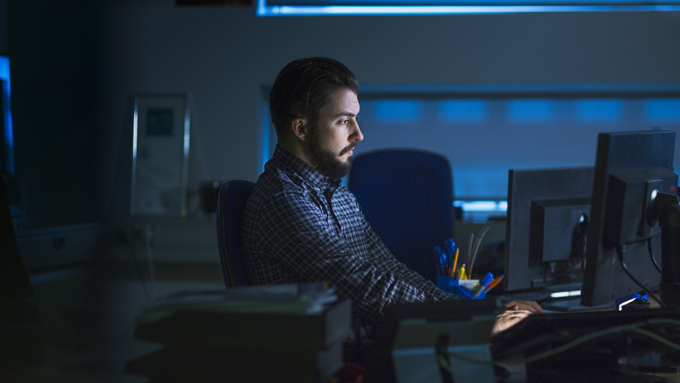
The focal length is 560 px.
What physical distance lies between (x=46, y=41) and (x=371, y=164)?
196 cm

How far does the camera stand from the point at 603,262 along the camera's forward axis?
1048 millimetres

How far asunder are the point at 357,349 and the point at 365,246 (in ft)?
2.19

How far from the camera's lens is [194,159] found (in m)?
2.81

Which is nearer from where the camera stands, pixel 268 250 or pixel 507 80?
pixel 268 250

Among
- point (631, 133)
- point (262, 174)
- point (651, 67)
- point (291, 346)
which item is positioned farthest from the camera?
point (651, 67)

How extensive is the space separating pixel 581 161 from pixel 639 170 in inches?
75.5

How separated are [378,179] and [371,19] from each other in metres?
1.09

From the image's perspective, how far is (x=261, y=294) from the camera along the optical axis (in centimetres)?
66

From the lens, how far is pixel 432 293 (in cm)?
143

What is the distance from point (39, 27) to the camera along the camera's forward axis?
9.44 feet

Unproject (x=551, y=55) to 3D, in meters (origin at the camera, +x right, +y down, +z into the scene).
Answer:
(1.02, -0.65, 2.70)

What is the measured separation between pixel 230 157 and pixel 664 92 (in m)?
2.22

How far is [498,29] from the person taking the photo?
271cm

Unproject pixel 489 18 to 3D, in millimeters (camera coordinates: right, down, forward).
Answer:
(720, -833, 2709)

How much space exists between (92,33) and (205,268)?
1.34m

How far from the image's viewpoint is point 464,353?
73 cm

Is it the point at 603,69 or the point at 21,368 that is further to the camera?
the point at 603,69

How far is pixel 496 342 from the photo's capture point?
92 cm

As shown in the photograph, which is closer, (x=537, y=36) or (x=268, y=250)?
(x=268, y=250)

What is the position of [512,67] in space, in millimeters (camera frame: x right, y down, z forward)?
(830, -596, 2712)

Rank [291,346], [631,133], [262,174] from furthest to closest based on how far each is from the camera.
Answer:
[262,174]
[631,133]
[291,346]

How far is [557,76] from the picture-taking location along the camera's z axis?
8.89 ft
